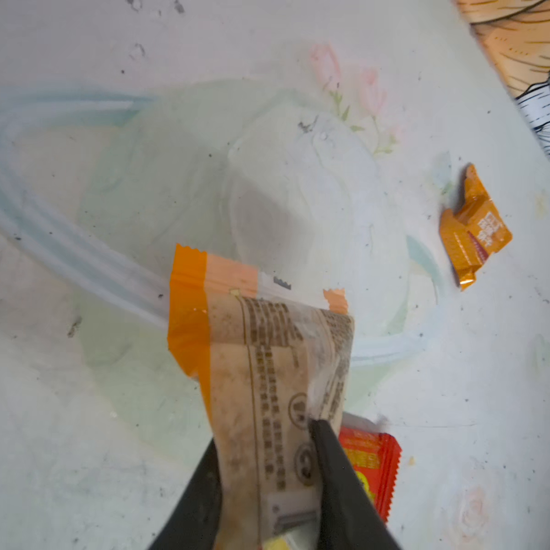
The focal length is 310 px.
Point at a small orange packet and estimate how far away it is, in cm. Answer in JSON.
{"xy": [474, 232], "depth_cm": 21.8}
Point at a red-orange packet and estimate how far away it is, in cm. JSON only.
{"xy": [373, 451], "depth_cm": 17.7}
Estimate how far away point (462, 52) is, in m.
0.255
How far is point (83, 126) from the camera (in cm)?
12.7
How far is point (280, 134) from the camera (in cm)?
17.1
